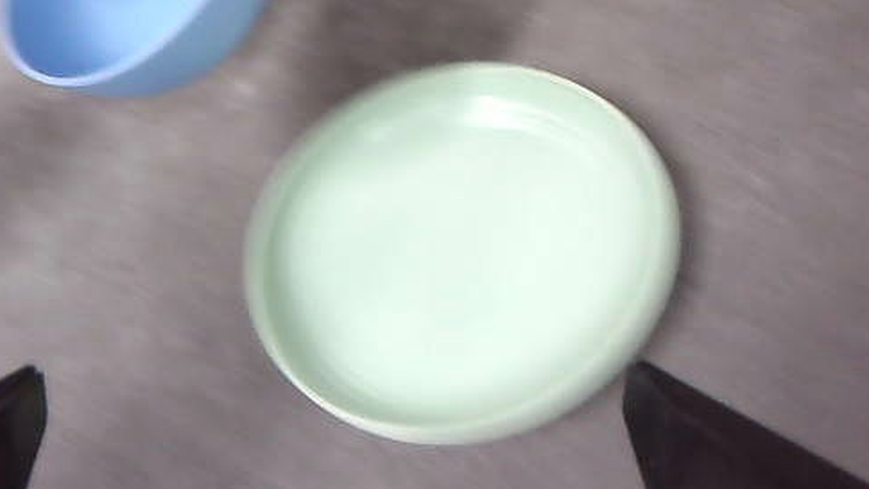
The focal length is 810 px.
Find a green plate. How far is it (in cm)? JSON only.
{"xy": [461, 260], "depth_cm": 39.6}
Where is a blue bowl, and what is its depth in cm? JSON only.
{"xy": [131, 9], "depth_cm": 44.0}
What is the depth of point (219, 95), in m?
0.514
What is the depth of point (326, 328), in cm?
39.8
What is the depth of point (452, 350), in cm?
37.4
